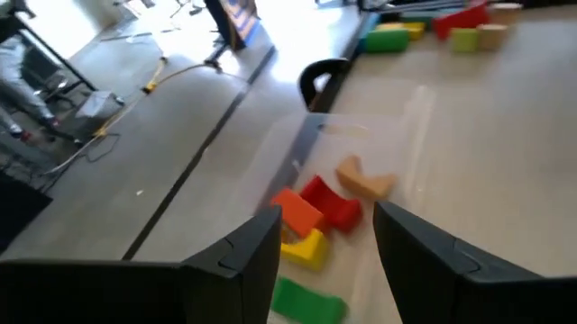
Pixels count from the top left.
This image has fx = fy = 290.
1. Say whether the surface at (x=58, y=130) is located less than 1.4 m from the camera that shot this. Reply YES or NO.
NO
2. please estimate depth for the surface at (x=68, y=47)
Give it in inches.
135.9 in
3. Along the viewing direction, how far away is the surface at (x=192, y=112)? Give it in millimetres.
2296 mm
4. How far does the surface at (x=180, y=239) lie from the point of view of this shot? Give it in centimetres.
151.3 cm
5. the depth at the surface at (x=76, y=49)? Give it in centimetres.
352.5 cm
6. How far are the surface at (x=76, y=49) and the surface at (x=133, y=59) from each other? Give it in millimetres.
781 mm
